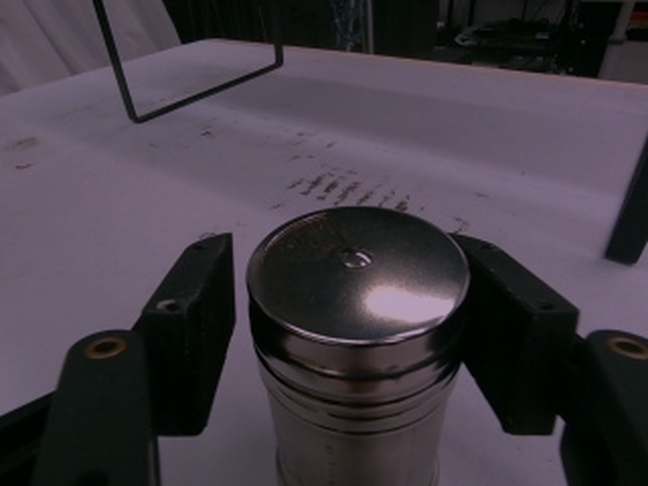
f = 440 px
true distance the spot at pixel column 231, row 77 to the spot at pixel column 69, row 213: 27 cm
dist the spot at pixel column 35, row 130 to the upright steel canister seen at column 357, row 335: 41 cm
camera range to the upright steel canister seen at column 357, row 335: 7 cm
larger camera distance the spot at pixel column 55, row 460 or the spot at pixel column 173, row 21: the spot at pixel column 173, row 21
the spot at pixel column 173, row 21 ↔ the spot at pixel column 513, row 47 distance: 194 cm
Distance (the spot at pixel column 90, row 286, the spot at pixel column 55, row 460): 17 cm
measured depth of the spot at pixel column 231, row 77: 47 cm
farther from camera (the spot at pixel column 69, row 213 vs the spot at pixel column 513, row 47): the spot at pixel column 513, row 47
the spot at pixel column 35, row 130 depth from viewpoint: 37 cm
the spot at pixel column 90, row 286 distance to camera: 20 cm
